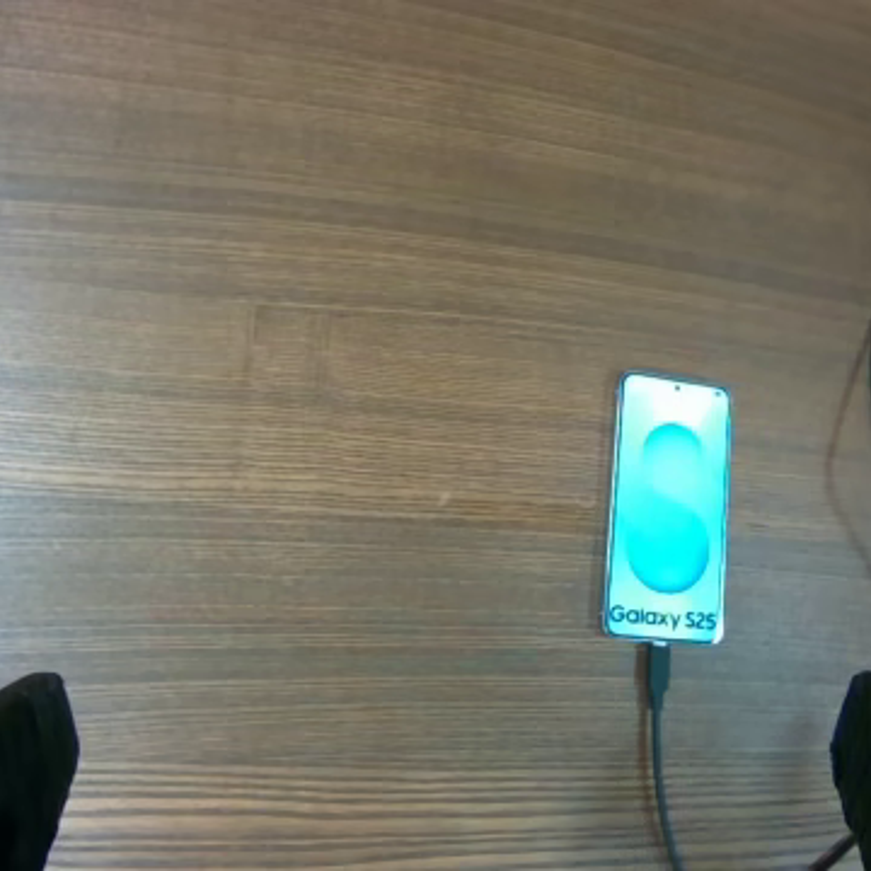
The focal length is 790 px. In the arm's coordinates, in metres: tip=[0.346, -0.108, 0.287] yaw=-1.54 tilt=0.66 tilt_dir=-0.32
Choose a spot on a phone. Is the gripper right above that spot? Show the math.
Phone: pixel (666, 540)
Where the gripper would land: (296, 600)
Gap right in the image ≈ 0.198 m
Gap up in the image ≈ 0.032 m
Image right, in the arm's axes = (cos(yaw), sin(yaw)) = (cos(-1.54), sin(-1.54)) = (0.031, -1.000)
Image up, in the arm's axes = (-sin(yaw), cos(yaw)) = (1.000, 0.031)
Move = gap right × image right + gap up × image up = 0.198 × (0.031, -1.000) + 0.032 × (1.000, 0.031) = (0.038, -0.197) m
Goal = tip + move = (0.346, -0.108) + (0.038, -0.197) = (0.384, -0.305) m
Distance to move = √(0.038² + (-0.197)²) = 0.201 m
Lined up (within 0.02 m)? 0.201 ≥ 0.02, so no
